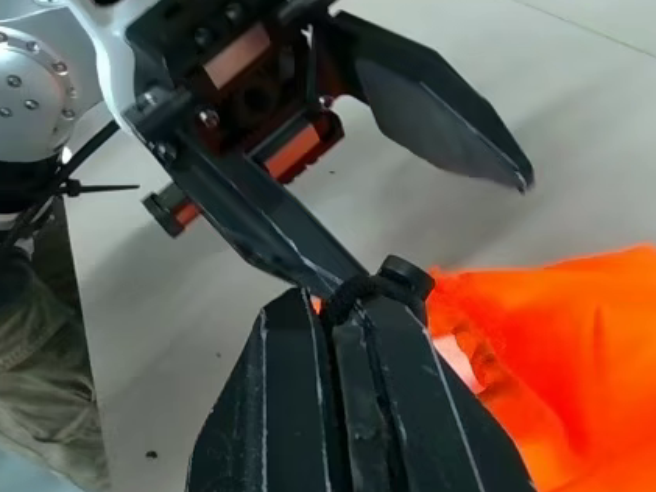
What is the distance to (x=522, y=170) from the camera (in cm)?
14.4

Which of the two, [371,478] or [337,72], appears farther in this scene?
[337,72]

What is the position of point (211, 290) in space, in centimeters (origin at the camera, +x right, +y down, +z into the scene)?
(-7.2, 2.7, 37.1)

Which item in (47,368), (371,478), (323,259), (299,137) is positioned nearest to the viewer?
(371,478)

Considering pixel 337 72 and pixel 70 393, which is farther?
pixel 70 393

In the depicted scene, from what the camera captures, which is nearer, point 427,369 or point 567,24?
point 427,369

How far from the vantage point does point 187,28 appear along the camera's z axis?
15.9 cm

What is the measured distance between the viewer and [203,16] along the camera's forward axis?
0.160 m

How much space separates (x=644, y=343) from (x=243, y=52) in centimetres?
17.0

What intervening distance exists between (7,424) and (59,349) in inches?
5.30

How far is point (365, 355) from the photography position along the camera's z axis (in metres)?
0.076

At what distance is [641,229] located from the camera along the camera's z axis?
0.282 meters

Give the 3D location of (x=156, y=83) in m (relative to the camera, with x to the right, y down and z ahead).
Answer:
(-0.047, -0.045, 0.164)

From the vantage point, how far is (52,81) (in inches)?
8.96

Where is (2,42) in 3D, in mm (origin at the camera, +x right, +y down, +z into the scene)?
(-120, -75, 214)

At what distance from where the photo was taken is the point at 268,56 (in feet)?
0.557

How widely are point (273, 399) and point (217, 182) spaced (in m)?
0.100

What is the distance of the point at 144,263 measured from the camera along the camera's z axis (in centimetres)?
41.9

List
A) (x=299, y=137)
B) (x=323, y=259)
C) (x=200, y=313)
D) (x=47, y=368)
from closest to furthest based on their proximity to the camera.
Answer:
(x=323, y=259), (x=299, y=137), (x=200, y=313), (x=47, y=368)

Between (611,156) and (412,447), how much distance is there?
0.292 m

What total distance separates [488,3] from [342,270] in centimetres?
38.1

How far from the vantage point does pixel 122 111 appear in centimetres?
17.8

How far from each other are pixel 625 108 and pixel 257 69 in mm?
238
